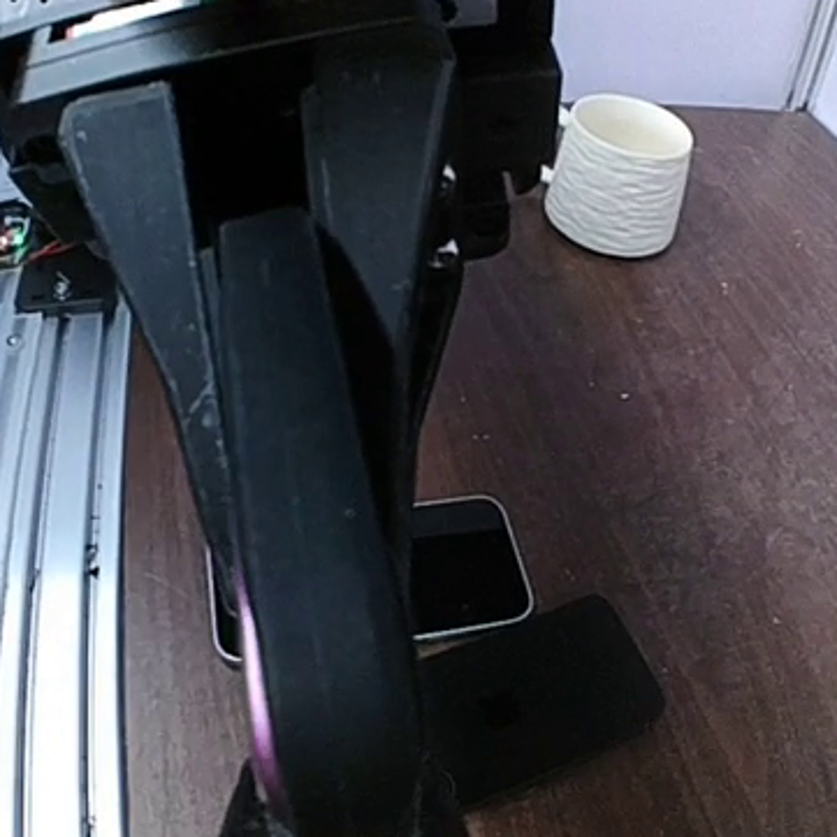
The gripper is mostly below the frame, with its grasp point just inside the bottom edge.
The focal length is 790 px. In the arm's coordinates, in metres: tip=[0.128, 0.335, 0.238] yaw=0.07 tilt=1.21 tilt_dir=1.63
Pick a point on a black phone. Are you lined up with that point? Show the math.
Black phone: at (471, 583)
Where the gripper would land if lowered vertically: (353, 800)
Gap right in the picture ≈ 0.060 m
Gap up in the picture ≈ 0.161 m
Picture right, in the arm's axes = (cos(yaw), sin(yaw)) = (cos(0.07), sin(0.07)) = (0.998, 0.070)
Picture up, in the arm's axes = (-sin(yaw), cos(yaw)) = (-0.070, 0.998)
Move = gap right · picture right + gap up · picture up = 0.060 · (0.998, 0.070) + 0.161 · (-0.070, 0.998) = (0.049, 0.165) m
Target = tip + move = (0.128, 0.335) + (0.049, 0.165) = (0.177, 0.500) m
Length of the move = √(0.049² + 0.165²) = 0.172 m
Lined up (within 0.02 m)? 0.172 ≥ 0.02, so no
